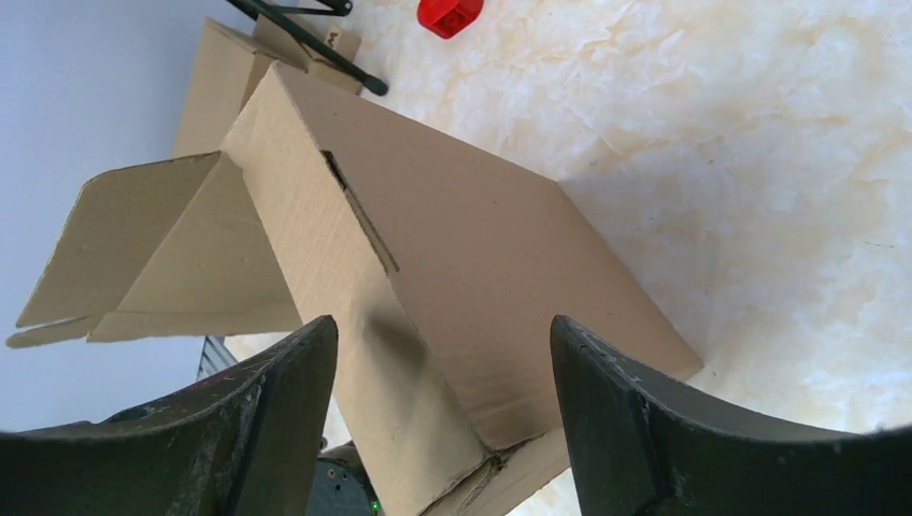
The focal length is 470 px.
**I'm aiming for the paper box located at x=473, y=247: left or right from here?**
right

**In the direction the gripper is pointing, how far off is the paper box located at x=473, y=247 (centimetres)? Just the number.**
5.4

